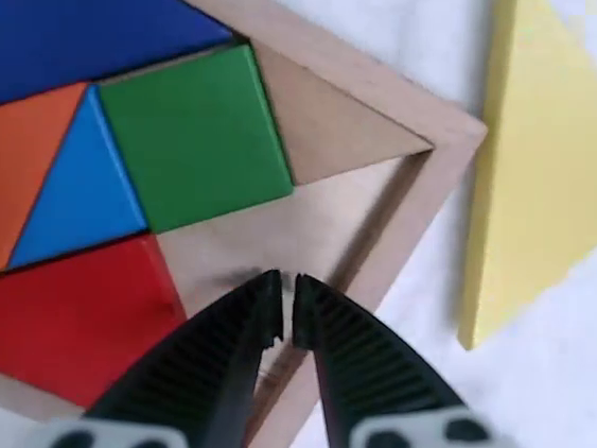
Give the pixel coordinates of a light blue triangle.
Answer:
[80,197]

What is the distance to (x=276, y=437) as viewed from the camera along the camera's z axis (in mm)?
132

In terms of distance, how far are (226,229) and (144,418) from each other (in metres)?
0.053

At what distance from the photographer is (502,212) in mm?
120

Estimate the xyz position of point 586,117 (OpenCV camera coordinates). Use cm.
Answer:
(7.1, -2.6, 11.7)

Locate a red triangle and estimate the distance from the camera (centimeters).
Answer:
(58,320), 12.5 centimeters

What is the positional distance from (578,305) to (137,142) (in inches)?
4.99

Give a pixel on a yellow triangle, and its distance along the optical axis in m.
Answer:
(551,166), 0.119 m

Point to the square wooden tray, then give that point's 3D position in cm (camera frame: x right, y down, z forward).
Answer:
[435,166], at (3.3, -1.4, 11.5)

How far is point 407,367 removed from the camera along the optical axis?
0.092m

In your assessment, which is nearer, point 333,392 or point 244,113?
point 333,392

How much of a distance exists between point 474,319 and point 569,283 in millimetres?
32

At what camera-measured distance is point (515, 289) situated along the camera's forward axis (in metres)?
0.125

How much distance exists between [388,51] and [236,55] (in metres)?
0.039

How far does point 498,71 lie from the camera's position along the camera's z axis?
0.116 metres

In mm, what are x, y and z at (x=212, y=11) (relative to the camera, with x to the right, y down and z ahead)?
(-19, -48, 107)

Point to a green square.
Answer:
(196,139)

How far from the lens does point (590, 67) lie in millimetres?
115

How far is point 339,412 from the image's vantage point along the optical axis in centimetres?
8.4

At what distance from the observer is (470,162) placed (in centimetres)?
12.5

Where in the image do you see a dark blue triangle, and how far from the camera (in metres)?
(74, 22), 0.106 metres

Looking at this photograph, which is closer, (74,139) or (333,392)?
(333,392)

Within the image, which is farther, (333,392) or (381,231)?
(381,231)
